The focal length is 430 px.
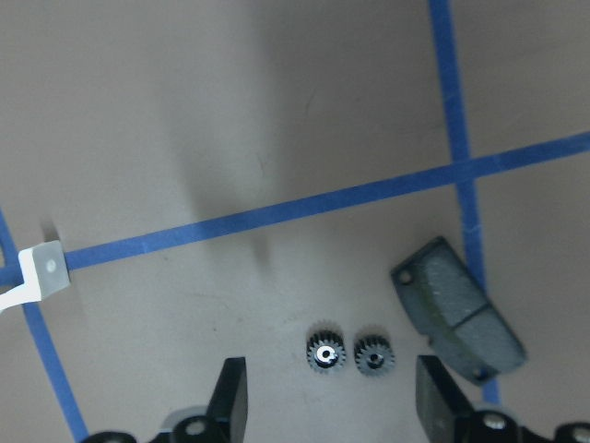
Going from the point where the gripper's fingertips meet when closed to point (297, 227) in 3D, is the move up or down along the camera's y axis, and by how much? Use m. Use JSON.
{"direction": "up", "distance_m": 0.055}

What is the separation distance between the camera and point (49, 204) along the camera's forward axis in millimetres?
219

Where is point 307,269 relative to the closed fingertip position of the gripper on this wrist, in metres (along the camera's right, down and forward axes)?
(-0.007, -0.032, 0.070)

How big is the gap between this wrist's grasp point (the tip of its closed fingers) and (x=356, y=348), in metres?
0.082

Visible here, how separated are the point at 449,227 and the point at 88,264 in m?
0.192

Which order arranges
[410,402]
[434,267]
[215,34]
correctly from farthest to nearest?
[410,402] > [434,267] > [215,34]

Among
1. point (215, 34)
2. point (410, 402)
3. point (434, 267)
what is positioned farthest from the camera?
point (410, 402)

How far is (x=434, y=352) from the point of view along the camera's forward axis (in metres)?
0.239

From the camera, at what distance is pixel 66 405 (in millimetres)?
245

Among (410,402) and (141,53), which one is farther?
(410,402)

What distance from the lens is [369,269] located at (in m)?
0.230

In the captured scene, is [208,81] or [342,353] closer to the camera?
[208,81]

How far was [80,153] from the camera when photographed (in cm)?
21.3

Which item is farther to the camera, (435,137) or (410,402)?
(410,402)

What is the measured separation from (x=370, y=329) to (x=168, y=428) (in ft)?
0.424

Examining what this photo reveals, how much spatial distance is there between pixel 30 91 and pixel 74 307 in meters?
0.113

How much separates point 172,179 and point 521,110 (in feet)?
0.585

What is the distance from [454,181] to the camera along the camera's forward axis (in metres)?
0.221

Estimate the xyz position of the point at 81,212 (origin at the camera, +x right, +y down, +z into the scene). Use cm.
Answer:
(-11.1, -0.5, 22.0)

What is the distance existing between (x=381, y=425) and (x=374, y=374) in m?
0.038

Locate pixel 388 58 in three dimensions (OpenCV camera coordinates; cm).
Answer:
(4.4, -7.9, 20.6)

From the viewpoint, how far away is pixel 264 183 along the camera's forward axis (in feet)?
0.718

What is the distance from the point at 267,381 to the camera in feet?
0.802

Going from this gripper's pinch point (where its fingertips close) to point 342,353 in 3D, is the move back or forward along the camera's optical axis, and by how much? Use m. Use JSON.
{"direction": "forward", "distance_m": 0.079}

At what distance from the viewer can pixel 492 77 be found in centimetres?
20.9

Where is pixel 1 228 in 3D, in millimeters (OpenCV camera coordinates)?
(-153, 3, 221)

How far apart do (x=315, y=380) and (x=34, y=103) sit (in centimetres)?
20.6
